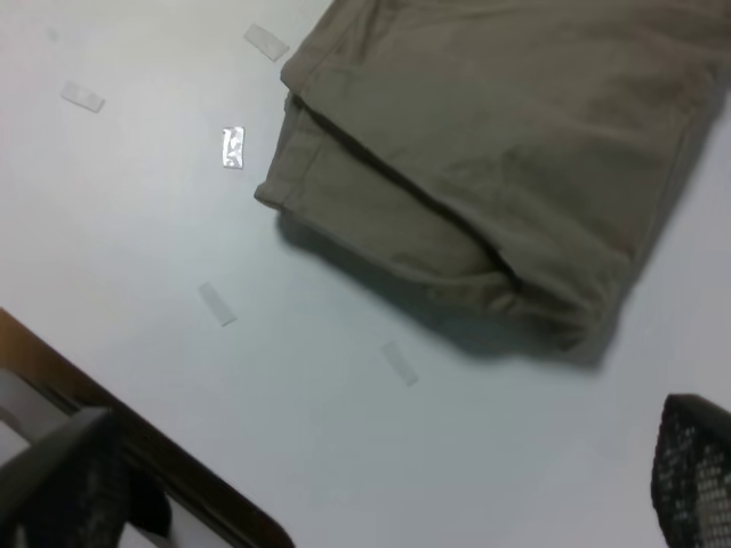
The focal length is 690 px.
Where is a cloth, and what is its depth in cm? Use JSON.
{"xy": [491, 147], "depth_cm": 40.2}
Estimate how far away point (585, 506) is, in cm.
42.5
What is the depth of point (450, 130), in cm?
40.9
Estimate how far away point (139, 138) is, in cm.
47.5
